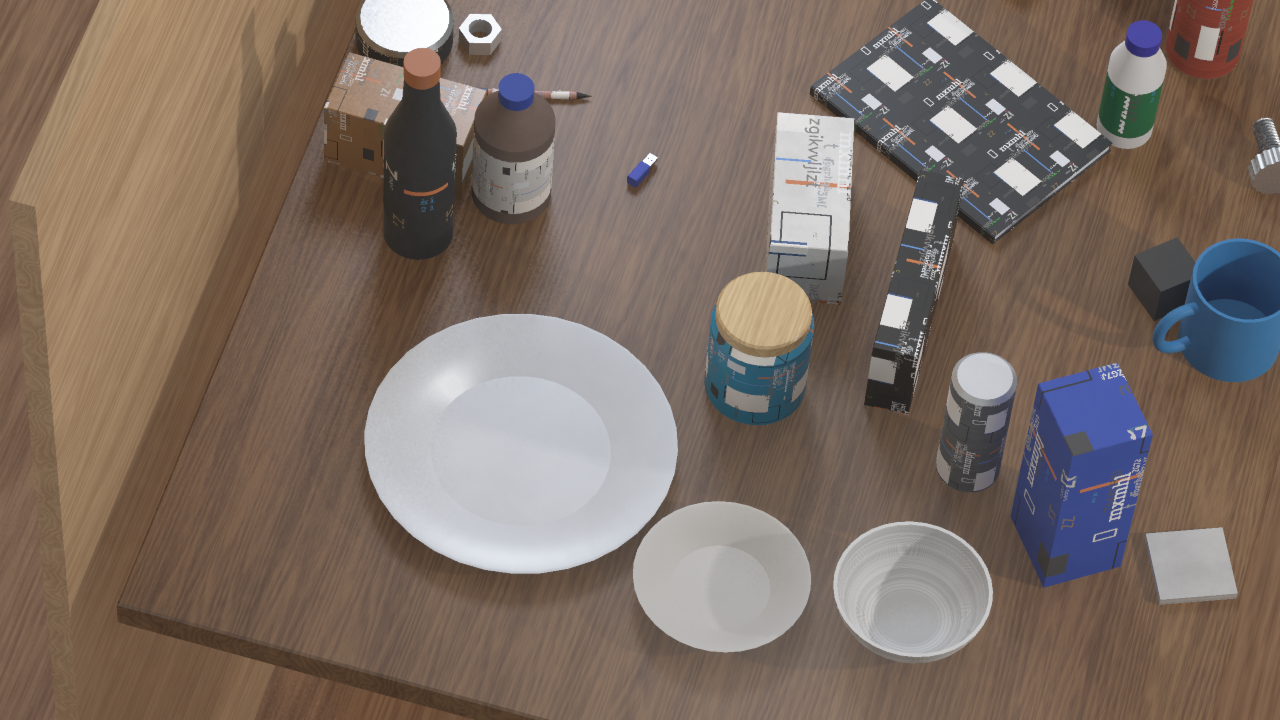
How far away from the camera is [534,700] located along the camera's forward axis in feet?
12.757

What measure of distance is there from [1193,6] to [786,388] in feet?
1.724

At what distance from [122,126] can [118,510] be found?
0.449 metres

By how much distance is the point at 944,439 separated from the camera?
13.078 feet

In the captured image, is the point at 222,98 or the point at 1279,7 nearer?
the point at 222,98

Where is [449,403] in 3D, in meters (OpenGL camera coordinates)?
(-0.158, -0.036, -4.043)

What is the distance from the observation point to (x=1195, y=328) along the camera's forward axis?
4073mm

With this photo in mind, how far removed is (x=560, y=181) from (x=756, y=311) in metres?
0.286

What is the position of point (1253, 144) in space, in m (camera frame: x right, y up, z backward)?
(0.534, 0.188, -4.248)

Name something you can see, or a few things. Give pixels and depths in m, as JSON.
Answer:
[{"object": "bottle", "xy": [513, 152], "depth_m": 4.075}, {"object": "jar", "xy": [759, 348], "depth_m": 3.961}]

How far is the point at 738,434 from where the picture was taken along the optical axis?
4.045 m

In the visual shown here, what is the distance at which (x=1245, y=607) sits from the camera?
5.015 meters

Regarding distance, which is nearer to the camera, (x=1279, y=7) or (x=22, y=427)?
(x=1279, y=7)

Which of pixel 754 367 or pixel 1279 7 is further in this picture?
pixel 1279 7

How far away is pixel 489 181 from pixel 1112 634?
653mm

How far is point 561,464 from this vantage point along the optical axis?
4014mm

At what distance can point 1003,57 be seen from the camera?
4275 mm

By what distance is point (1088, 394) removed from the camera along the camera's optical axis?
385.0 centimetres
